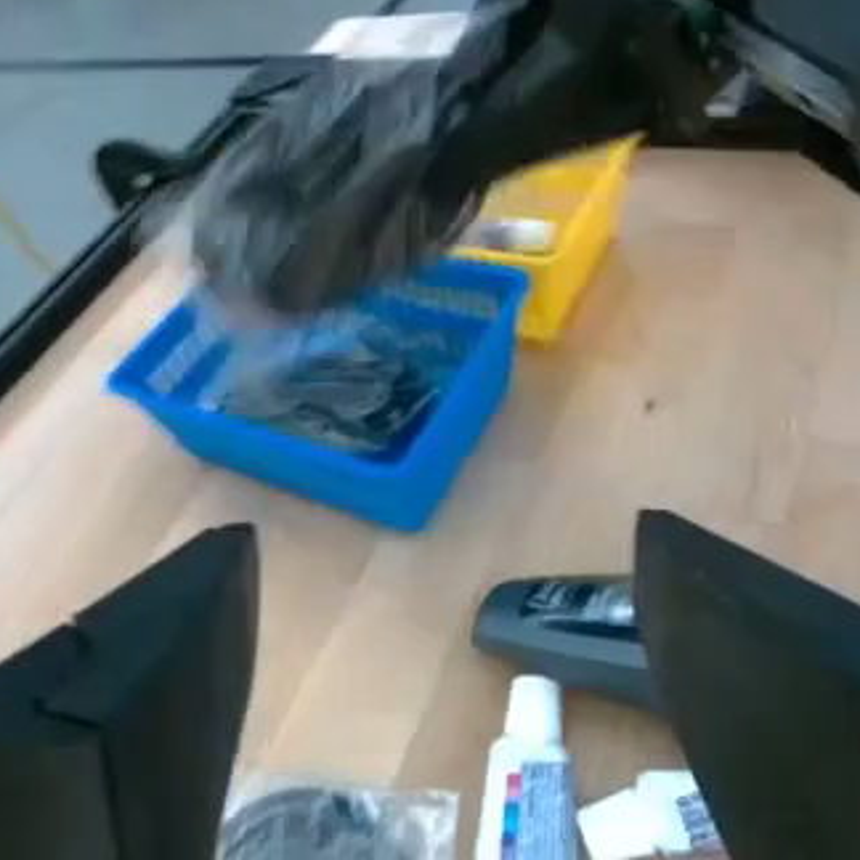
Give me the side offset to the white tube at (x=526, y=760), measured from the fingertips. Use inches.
Right: 1.6 inches.
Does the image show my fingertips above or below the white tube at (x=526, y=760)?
Above.
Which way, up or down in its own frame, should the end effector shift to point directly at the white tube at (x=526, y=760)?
Down.
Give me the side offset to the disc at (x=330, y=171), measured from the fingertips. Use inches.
Left: 0.7 inches.
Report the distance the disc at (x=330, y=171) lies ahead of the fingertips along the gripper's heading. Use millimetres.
144 millimetres.
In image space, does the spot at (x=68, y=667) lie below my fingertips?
Yes.
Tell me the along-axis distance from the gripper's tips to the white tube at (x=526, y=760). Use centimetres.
11.1 centimetres.
